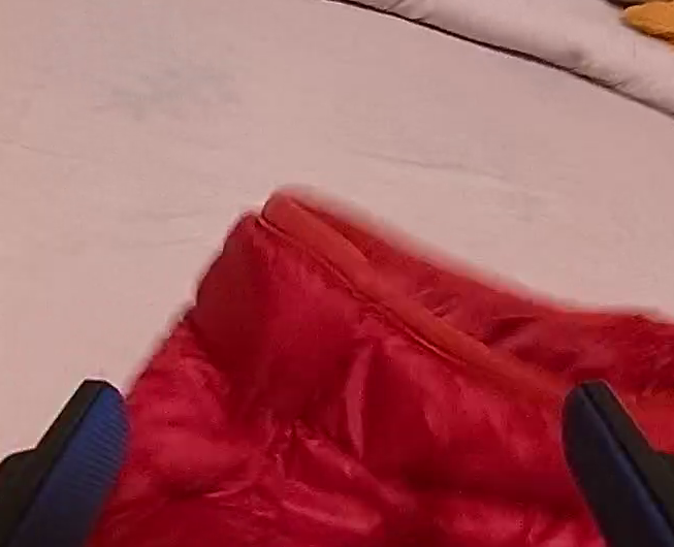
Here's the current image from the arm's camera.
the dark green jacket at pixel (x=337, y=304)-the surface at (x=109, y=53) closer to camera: No dark green jacket in this image.
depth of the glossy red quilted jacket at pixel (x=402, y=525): 8 inches.
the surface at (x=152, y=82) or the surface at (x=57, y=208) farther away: The surface at (x=152, y=82).
